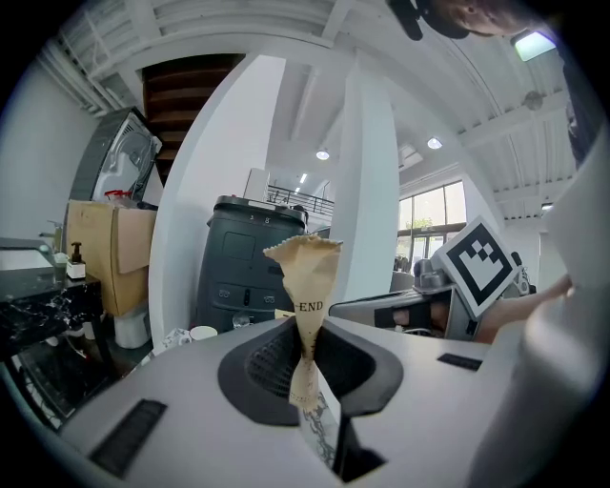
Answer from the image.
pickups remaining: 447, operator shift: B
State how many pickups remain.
447 pickups
Estimate depth: the point seen at <201, 333>. Give it in centimeters. Tell me briefly.
Roughly 30.3 centimetres.
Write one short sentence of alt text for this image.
A gripper holds up a piece of tan paper in a bright white room with a high ceiling.
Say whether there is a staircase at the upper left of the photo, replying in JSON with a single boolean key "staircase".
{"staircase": true}
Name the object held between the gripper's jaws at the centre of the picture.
a crumpled tan paper wrapper
Measure the straight-line distance from pixel <434, 292> to the point seen at <201, 333>. Give it in centimeters. Tell me briefly.
~48.2 centimetres
